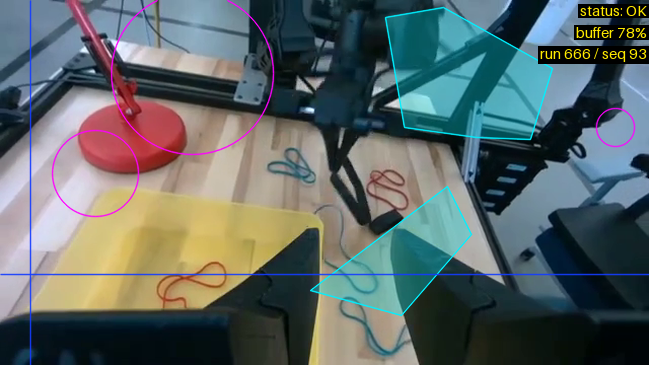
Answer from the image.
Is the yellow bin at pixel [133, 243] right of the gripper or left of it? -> left
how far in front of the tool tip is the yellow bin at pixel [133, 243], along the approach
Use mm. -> 256
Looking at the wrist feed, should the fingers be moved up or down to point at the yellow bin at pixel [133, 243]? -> down
